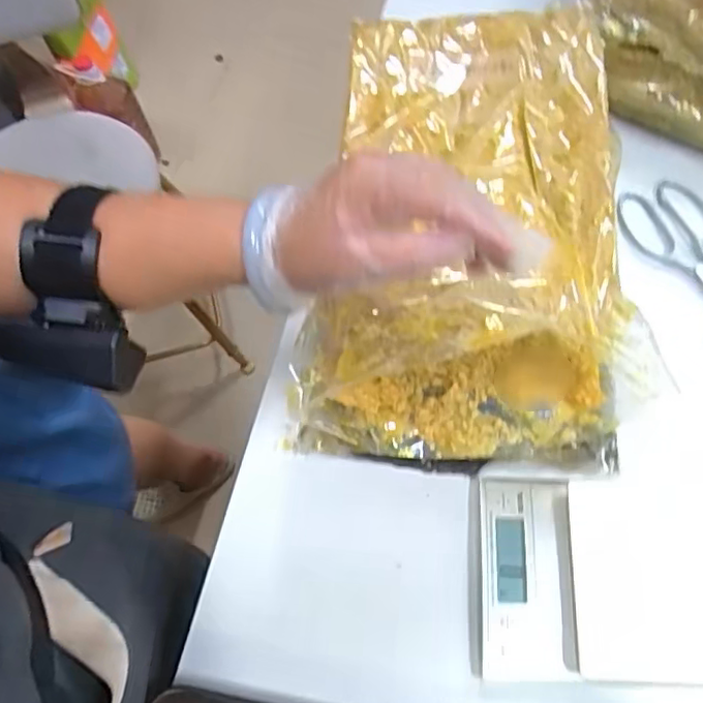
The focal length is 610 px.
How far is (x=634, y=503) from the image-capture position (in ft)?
1.530

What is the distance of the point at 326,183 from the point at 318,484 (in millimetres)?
279

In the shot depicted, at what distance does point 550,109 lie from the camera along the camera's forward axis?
1.619 ft

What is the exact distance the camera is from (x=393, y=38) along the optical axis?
0.569 metres

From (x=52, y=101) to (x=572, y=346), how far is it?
1.216 m

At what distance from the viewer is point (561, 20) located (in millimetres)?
536

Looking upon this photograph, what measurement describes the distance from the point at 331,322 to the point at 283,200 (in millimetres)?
163

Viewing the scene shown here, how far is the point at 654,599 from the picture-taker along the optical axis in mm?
443

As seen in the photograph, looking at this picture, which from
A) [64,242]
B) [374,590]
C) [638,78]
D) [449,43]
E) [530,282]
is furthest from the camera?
[638,78]

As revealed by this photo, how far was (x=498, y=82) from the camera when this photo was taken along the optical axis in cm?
53.6

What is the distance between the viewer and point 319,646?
443 millimetres

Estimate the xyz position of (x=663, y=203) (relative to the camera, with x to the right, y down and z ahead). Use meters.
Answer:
(0.310, -0.147, 0.588)

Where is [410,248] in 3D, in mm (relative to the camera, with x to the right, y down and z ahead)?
(28, -46, 281)

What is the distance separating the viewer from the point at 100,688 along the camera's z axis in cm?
34.0

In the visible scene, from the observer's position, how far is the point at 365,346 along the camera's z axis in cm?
42.4

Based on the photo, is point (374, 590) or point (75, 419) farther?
point (75, 419)

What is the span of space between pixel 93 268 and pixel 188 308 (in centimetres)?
101.0

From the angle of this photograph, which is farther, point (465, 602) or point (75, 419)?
point (75, 419)

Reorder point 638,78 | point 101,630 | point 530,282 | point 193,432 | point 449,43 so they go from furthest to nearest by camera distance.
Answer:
point 193,432 → point 638,78 → point 449,43 → point 530,282 → point 101,630

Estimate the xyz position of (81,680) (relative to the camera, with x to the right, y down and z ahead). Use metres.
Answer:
(-0.149, 0.183, 0.341)

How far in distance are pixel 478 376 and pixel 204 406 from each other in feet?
3.694

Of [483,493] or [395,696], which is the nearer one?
[395,696]

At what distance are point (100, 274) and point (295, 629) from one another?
0.288 meters
